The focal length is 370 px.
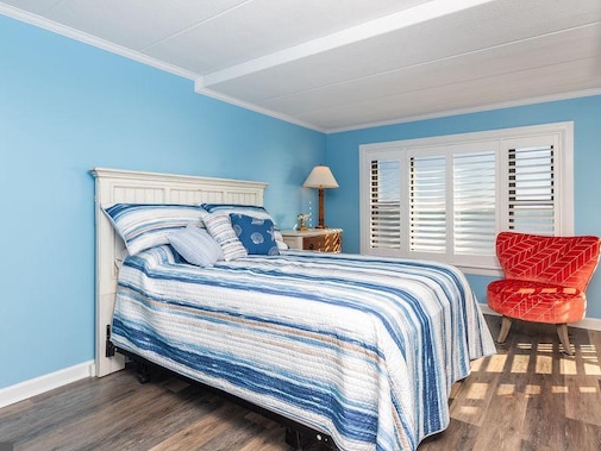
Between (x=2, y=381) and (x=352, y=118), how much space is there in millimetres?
3938

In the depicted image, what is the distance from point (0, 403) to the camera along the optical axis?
224 centimetres

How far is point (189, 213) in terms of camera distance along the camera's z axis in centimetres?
288

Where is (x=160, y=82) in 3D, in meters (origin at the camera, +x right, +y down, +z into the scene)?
(-1.16, -1.19, 3.07)

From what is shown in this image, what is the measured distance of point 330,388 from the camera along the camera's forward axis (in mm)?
1514

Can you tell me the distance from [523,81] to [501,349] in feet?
7.49

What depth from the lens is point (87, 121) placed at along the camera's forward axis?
2.62 metres

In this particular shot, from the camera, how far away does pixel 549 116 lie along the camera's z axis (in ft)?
11.7

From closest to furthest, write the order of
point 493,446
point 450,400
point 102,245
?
point 493,446, point 450,400, point 102,245

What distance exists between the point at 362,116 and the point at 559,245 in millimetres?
2432

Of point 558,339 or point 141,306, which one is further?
point 558,339

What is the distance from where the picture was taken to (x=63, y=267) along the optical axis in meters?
2.53

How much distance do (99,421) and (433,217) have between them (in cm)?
364

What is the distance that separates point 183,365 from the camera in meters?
2.08

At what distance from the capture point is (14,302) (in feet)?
7.58

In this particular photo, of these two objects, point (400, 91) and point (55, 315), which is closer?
point (55, 315)

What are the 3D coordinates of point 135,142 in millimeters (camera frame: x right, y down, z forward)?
(-1286, -654, 2911)

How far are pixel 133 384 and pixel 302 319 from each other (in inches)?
61.1

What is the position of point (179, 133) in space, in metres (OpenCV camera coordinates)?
(-1.05, -0.80, 3.23)

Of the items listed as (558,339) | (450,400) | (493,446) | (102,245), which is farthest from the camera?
(558,339)

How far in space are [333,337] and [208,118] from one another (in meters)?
2.68

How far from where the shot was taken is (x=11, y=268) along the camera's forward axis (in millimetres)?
2290

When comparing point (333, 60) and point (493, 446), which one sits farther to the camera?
point (333, 60)
